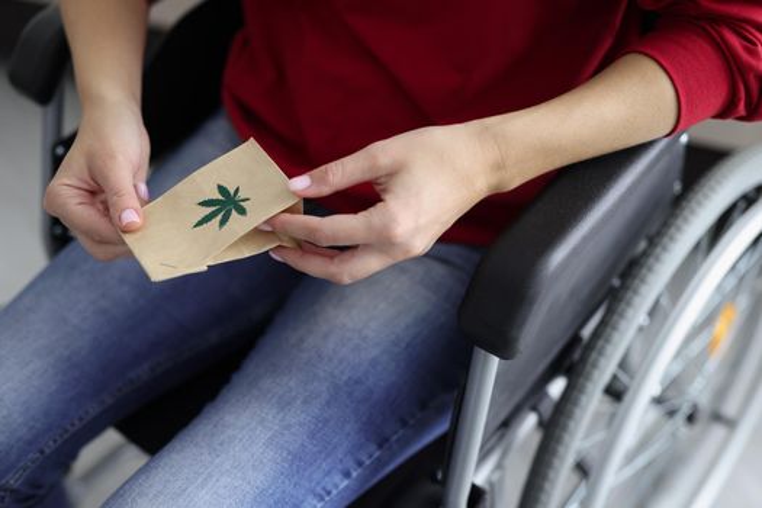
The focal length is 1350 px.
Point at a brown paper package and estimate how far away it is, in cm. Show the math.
Position in the image: (214, 215)
Edge pixels: (138, 259), (283, 174)
Size in the image = sqrt((283 - 138)^2 + (259 - 174)^2) = 168 px
Actual size: about 10.5 cm
Distance = focal length * actual size / size in the image = 1350 * 10.5 / 168 = 84.4 cm
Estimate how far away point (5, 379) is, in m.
0.935
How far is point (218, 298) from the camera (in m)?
1.002
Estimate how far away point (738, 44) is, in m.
0.865
